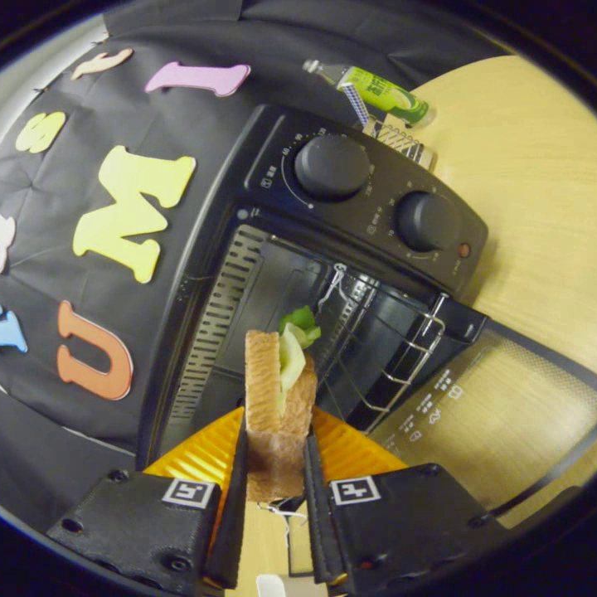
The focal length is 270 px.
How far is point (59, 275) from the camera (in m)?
0.60
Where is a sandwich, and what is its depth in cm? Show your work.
Position in the image: (281, 378)
Edges: (245, 404), (313, 404)
Span in pixels = 313 - 245 = 68 px
True span ~ 2.8 cm
Distance = focal length * true span / span in pixels = 270 * 2.8 / 68 = 11.1 cm
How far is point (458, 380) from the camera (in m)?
0.13
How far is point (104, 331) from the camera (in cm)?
62.4
